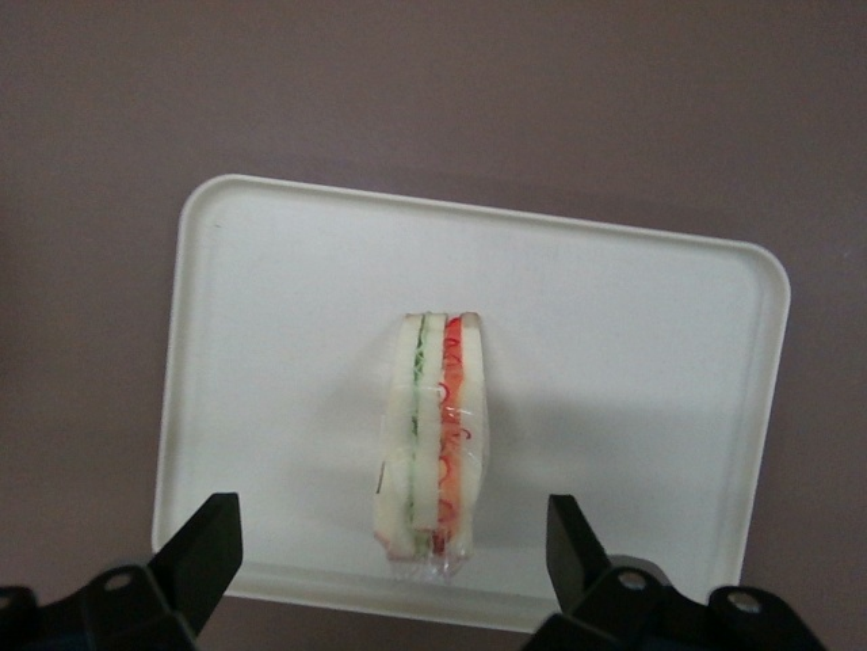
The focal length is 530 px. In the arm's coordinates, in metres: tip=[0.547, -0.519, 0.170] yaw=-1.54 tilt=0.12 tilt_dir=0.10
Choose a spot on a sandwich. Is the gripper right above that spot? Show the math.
Sandwich: pixel (435, 441)
Where the gripper would land: (412, 436)
Gap right in the image ≈ 0.011 m
Gap up in the image ≈ -0.002 m
Image right, in the arm's axes = (cos(yaw), sin(yaw)) = (cos(-1.54), sin(-1.54)) = (0.031, -1.000)
Image up, in the arm's axes = (-sin(yaw), cos(yaw)) = (1.000, 0.031)
Move = gap right · image right + gap up · image up = 0.011 · (0.031, -1.000) + (-0.002) · (1.000, 0.031) = (-0.002, -0.011) m
Goal = tip + move = (0.547, -0.519) + (-0.002, -0.011) = (0.545, -0.530) m
Distance to move = √((-0.002)² + (-0.011)²) = 0.011 m
Lined up (within 0.02 m)? 0.011 < 0.02, so yes
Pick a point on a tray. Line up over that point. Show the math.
Tray: pixel (271, 300)
Where the gripper would land: (412, 436)
Gap right in the image ≈ -0.091 m
Gap up in the image ≈ 0.067 m
Image right, in the arm's axes = (cos(yaw), sin(yaw)) = (cos(-1.54), sin(-1.54)) = (0.031, -1.000)
Image up, in the arm's axes = (-sin(yaw), cos(yaw)) = (1.000, 0.031)
Move = gap right · image right + gap up · image up = -0.091 · (0.031, -1.000) + 0.067 · (1.000, 0.031) = (0.064, 0.093) m
Goal = tip + move = (0.547, -0.519) + (0.064, 0.093) = (0.611, -0.426) m
Distance to move = √(0.064² + 0.093²) = 0.113 m
Lined up before moving (within 0.02 m)? 0.113 ≥ 0.02, so no
